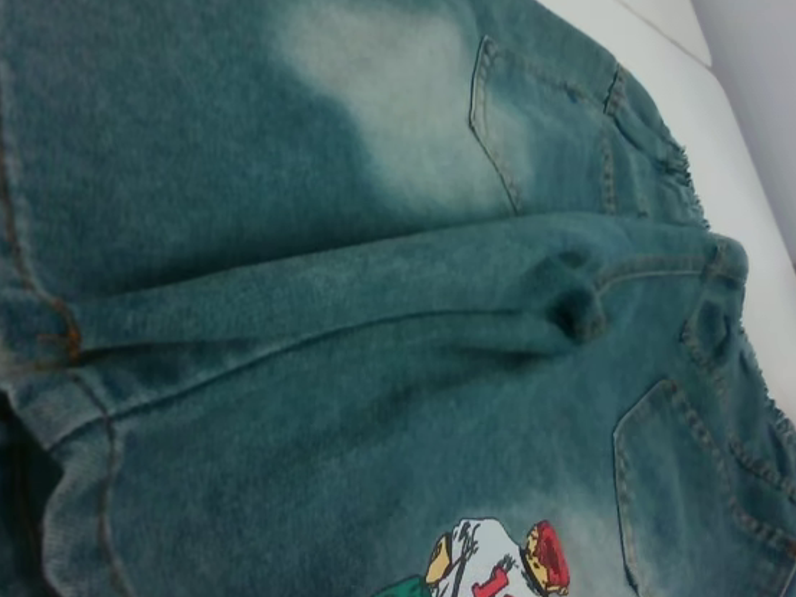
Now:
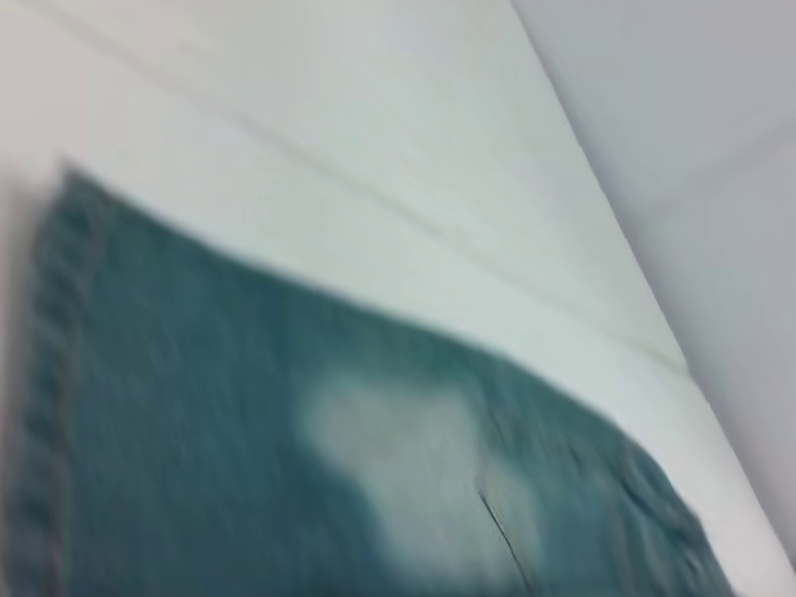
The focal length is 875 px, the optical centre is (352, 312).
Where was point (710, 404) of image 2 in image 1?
[730, 106]
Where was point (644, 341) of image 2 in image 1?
[668, 29]
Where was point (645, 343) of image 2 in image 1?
[670, 31]
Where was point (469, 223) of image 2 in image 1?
out of view
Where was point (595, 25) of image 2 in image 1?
out of view
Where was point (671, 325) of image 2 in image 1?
[699, 21]
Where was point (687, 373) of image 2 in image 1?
[710, 70]
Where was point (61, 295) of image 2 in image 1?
out of view
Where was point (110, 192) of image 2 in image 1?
out of view
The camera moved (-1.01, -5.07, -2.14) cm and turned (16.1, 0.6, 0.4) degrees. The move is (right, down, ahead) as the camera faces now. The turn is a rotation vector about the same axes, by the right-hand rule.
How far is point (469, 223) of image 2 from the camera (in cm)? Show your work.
Match in image 1: out of view, so can't triangulate
Depth by eye: about 60.7 cm
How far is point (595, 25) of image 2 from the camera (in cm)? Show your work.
Match in image 1: out of view, so can't triangulate
Depth by eye: about 107.8 cm
